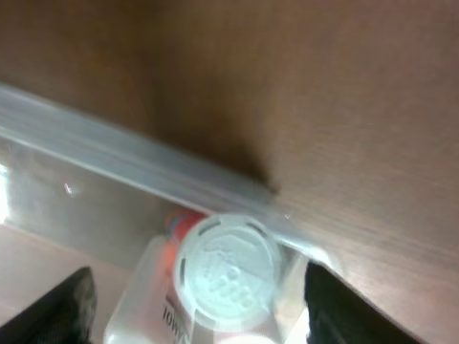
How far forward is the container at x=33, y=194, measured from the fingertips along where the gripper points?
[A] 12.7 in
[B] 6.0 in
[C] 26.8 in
B
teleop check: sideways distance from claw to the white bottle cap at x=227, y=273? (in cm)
Right 1.7 cm
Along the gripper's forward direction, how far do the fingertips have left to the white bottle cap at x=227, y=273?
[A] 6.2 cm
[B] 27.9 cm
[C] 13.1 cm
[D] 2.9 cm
D
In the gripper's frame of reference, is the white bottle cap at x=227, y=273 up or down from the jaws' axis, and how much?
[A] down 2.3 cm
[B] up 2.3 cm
A
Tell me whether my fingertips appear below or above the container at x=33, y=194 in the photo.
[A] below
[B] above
A
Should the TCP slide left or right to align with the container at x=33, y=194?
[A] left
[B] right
A
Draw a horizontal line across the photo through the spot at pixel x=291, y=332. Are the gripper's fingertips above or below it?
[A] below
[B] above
B
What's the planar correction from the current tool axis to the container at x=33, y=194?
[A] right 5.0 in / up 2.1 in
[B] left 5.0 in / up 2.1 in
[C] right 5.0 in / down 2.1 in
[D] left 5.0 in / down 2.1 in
D
